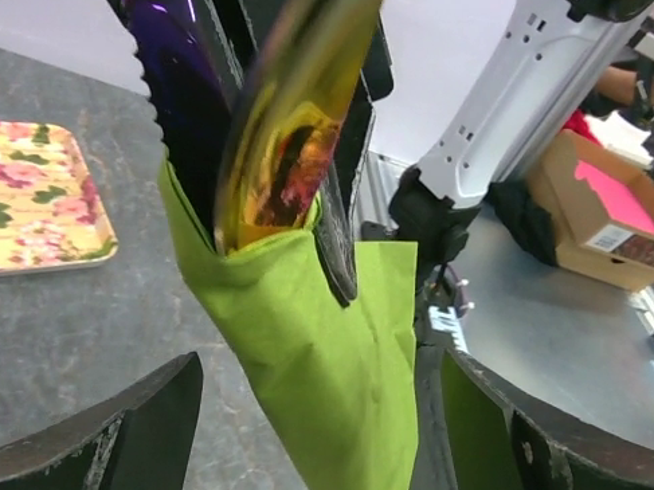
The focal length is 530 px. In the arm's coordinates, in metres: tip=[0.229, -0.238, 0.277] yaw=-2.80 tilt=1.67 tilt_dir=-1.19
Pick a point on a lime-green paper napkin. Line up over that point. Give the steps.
Lime-green paper napkin: at (328, 368)
Where the gripper would land: (320, 361)
Gap right in the picture ≈ -0.005 m
Gap up in the picture ≈ -0.017 m
Picture right, in the arm's axes = (cos(yaw), sin(yaw)) = (cos(-2.80), sin(-2.80)) = (-0.942, -0.335)
Picture up, in the arm's axes = (-sin(yaw), cos(yaw)) = (0.335, -0.942)
Move = gap right × picture right + gap up × picture up = -0.005 × (-0.942, -0.335) + (-0.017) × (0.335, -0.942) = (-0.001, 0.018) m
Target = tip + move = (0.229, -0.238) + (-0.001, 0.018) = (0.228, -0.220) m
Length of the move = √((-0.001)² + 0.018²) = 0.018 m
Lined up before the move (within 0.02 m)? 0.018 < 0.02, so yes
